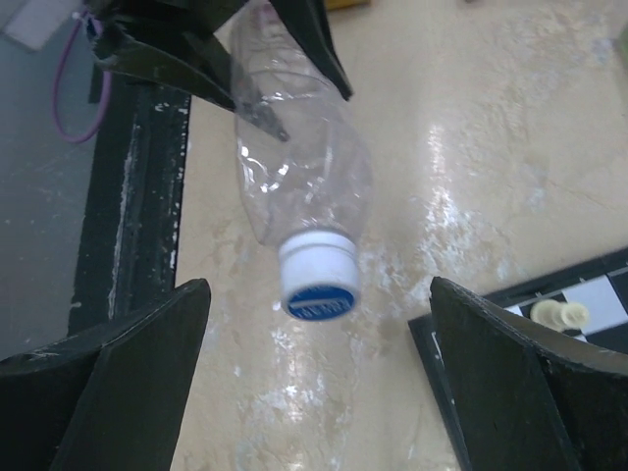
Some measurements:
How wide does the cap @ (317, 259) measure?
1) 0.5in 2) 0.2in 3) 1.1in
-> 3
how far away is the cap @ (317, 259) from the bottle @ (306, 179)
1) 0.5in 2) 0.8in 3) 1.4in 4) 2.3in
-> 3
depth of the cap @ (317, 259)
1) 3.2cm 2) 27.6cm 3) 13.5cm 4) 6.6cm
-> 3
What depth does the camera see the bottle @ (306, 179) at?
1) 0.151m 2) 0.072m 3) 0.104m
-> 1
